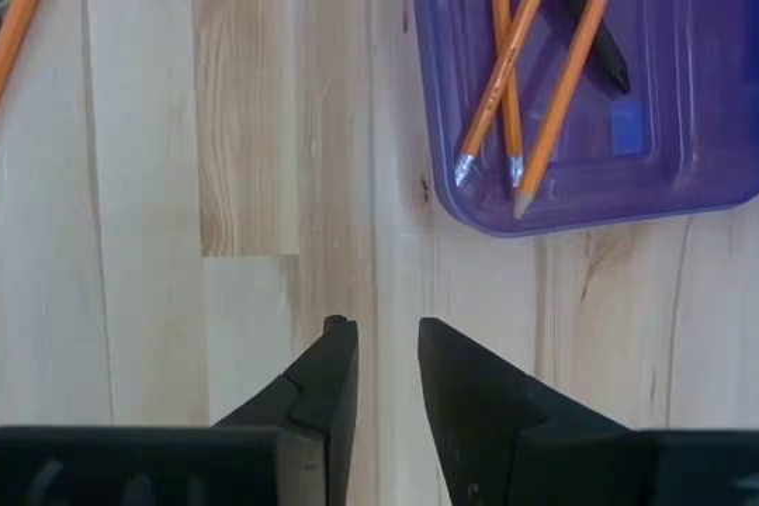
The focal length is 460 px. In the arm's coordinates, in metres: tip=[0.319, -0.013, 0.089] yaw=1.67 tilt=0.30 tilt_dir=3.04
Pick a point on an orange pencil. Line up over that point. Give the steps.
Orange pencil: at (495, 89)
Spot straight below the gripper: (356, 281)
Offset right in the picture ≈ 0.060 m
Offset up in the picture ≈ 0.085 m
Picture right, in the arm's axes = (cos(yaw), sin(yaw)) = (cos(1.67), sin(1.67)) = (-0.099, 0.995)
Picture up, in the arm's axes = (-sin(yaw), cos(yaw)) = (-0.995, -0.099)
Move = offset right · picture right + offset up · picture up = 0.060 · (-0.099, 0.995) + 0.085 · (-0.995, -0.099) = (-0.091, 0.051) m
Goal = tip + move = (0.319, -0.013) + (-0.091, 0.051) = (0.228, 0.038) m
Distance to move = √((-0.091)² + 0.051²) = 0.104 m
Lined up before moving (within 0.02 m)? 0.104 ≥ 0.02, so no
